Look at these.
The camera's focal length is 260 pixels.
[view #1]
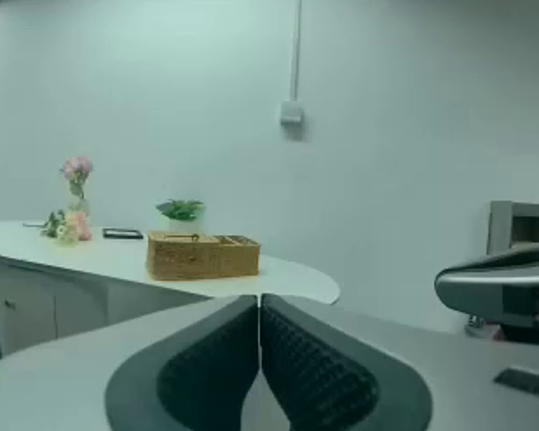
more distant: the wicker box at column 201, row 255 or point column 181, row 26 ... point column 181, row 26
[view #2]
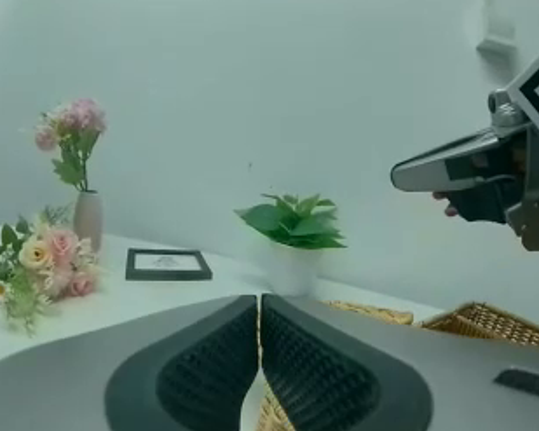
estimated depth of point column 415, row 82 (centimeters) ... 47.6
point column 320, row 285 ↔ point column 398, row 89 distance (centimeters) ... 44.2
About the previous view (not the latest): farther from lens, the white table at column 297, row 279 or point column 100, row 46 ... point column 100, row 46
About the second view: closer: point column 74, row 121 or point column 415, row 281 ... point column 74, row 121
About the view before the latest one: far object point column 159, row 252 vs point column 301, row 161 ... point column 301, row 161
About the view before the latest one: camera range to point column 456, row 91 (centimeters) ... 106.7
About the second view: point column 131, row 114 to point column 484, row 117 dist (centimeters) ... 85.8
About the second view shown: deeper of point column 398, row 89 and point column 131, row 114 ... point column 131, row 114
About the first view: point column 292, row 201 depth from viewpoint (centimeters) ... 111.4
